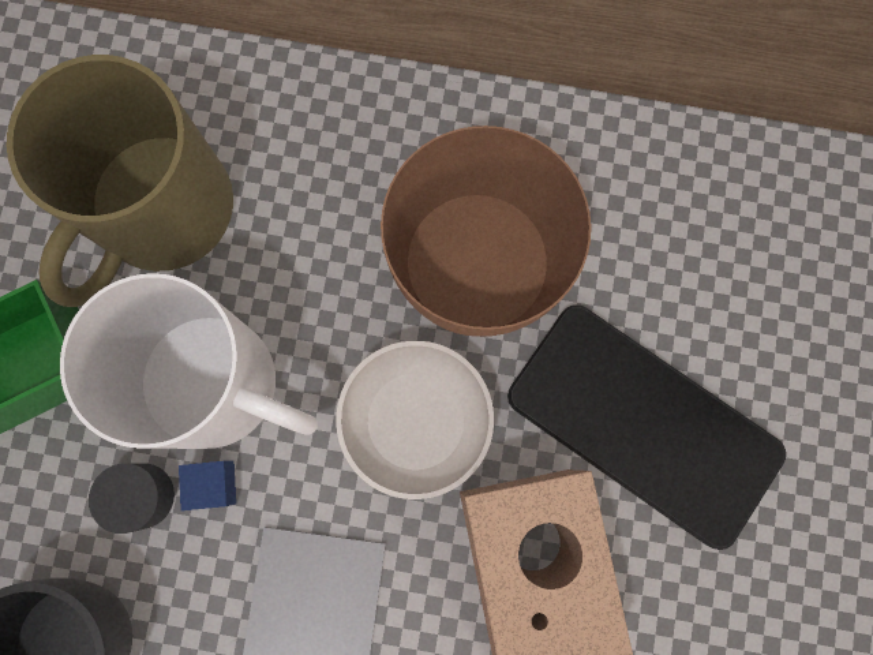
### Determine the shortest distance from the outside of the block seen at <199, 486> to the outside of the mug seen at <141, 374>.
0.8cm.

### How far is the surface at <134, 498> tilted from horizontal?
0 degrees.

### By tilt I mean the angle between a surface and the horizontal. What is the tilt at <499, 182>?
77 degrees.

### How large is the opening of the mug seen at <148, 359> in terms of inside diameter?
7.4cm.

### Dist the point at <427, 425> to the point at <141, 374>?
16.2cm.

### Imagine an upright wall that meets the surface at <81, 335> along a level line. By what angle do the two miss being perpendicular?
89 degrees.

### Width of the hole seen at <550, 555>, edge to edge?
3.0cm.

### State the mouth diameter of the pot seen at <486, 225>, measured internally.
10.1cm.

